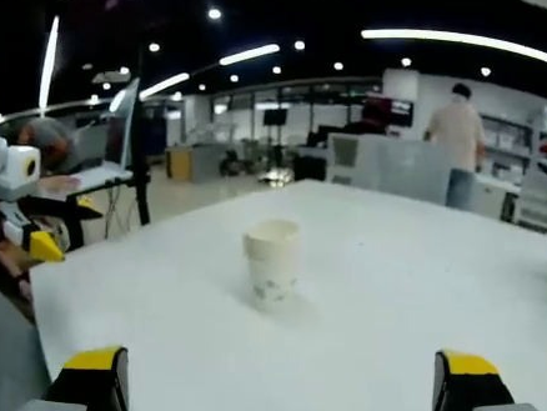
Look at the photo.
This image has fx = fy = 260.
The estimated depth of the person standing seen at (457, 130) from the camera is 1.85 meters.
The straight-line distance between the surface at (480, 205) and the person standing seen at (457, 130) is 0.85 meters.
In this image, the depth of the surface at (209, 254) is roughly 0.51 meters.
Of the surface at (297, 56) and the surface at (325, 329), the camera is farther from the surface at (297, 56).
